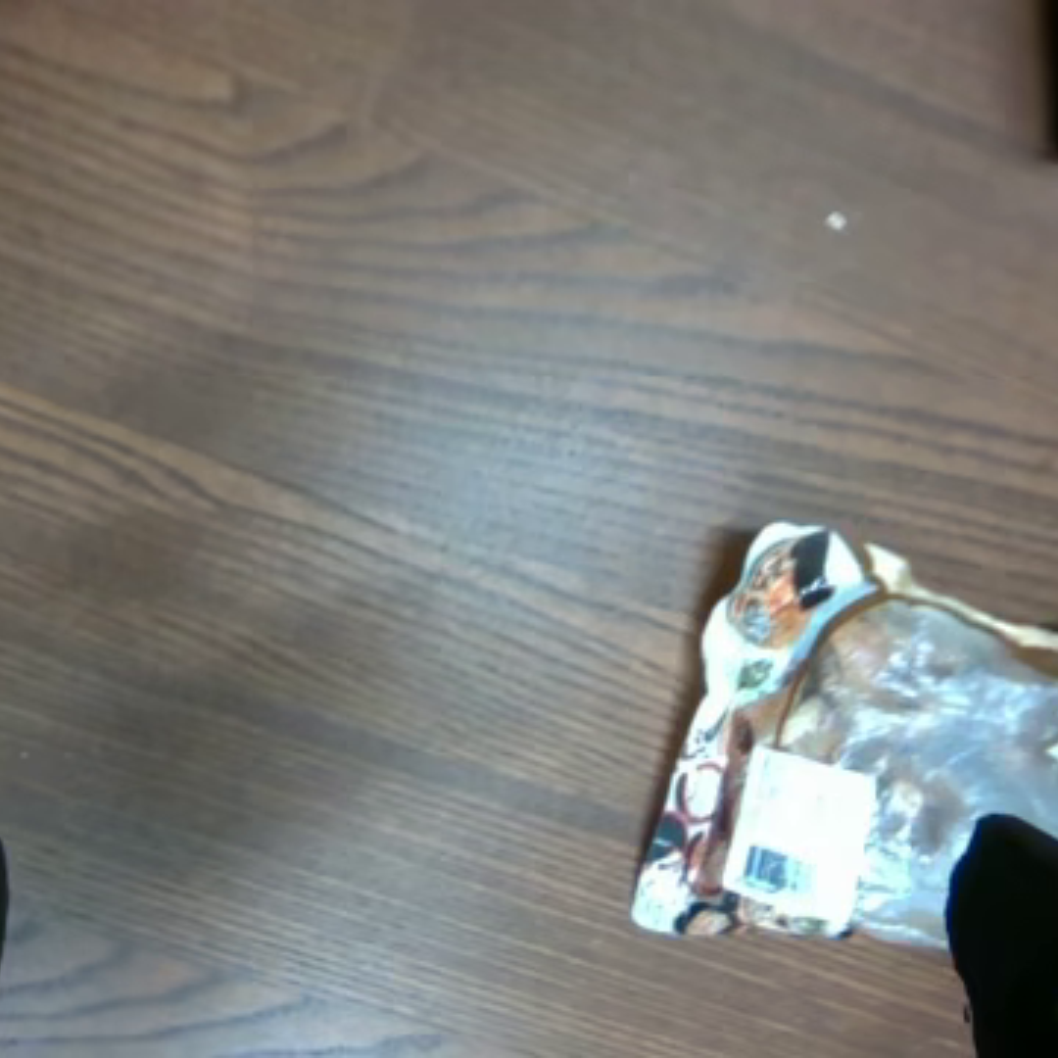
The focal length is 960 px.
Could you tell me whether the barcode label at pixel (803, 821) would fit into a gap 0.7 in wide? no
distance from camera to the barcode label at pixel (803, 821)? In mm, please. about 316 mm
